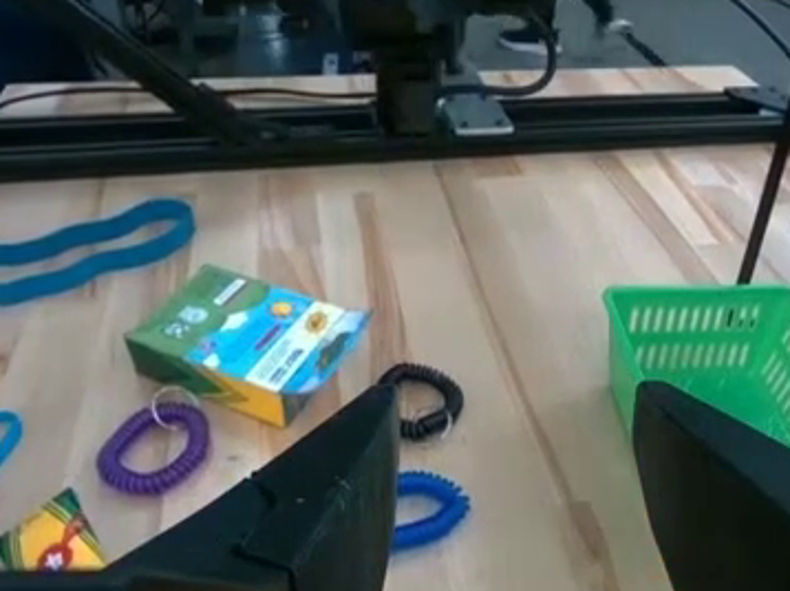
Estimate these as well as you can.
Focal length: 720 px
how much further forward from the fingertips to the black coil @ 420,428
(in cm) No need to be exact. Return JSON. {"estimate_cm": 23}
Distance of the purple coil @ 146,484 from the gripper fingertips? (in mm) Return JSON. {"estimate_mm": 281}
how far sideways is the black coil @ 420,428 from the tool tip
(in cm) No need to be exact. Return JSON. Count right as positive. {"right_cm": -3}
